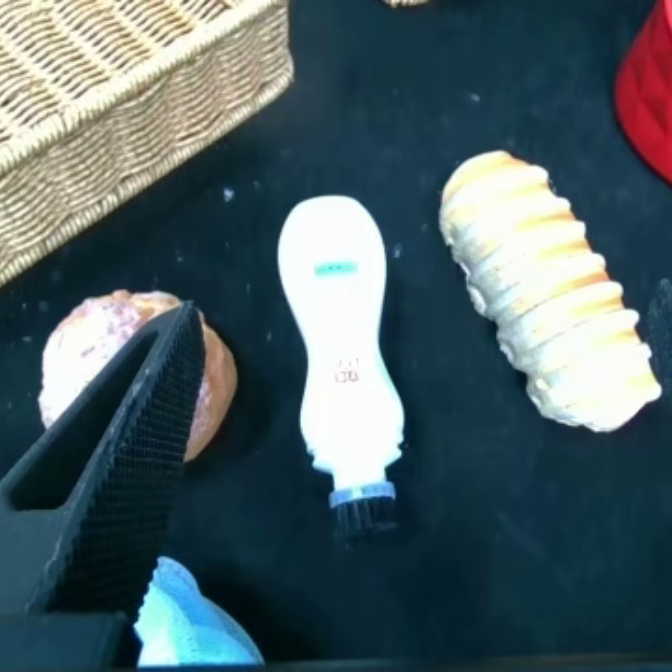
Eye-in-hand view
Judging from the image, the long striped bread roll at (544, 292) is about 144 mm long.
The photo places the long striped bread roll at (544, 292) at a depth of 270 mm.
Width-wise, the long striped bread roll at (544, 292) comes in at 58 mm.
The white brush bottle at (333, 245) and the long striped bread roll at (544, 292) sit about 96 mm from each other.
